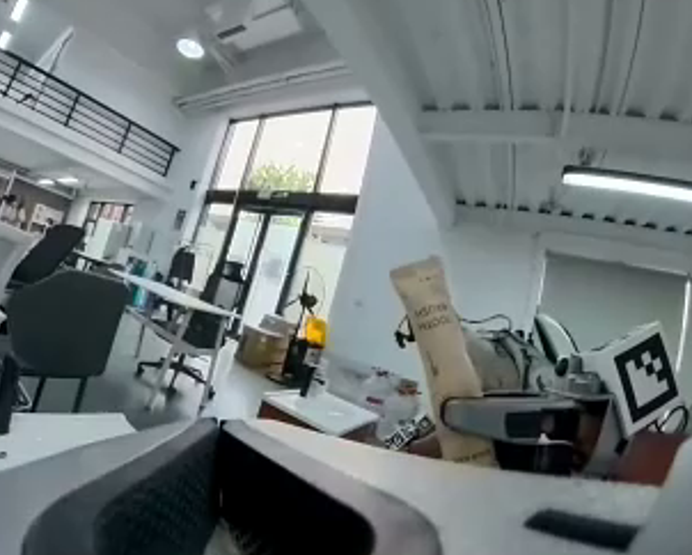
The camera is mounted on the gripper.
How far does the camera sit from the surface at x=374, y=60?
The surface at x=374, y=60 sits about 1.78 metres away.
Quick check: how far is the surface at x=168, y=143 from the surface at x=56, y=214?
The distance is about 2.71 metres.
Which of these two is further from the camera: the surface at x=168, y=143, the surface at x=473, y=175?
It's the surface at x=168, y=143.
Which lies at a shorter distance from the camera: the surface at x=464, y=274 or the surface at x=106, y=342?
The surface at x=106, y=342 is the nearer one.
